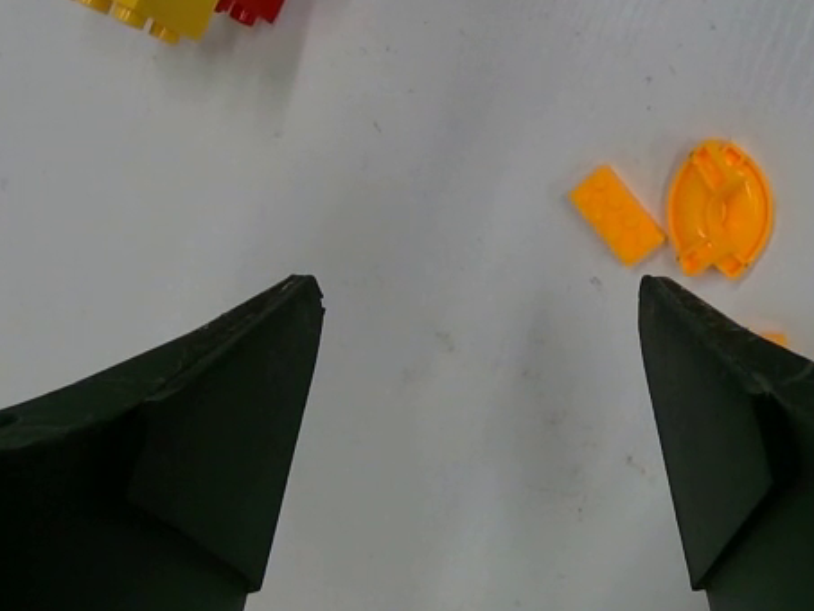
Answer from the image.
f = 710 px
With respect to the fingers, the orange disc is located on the right.
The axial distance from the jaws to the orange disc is 6 cm.
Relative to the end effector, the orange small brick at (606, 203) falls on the right.
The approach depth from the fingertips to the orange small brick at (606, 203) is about 7 cm.
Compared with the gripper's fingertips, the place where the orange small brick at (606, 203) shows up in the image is higher.
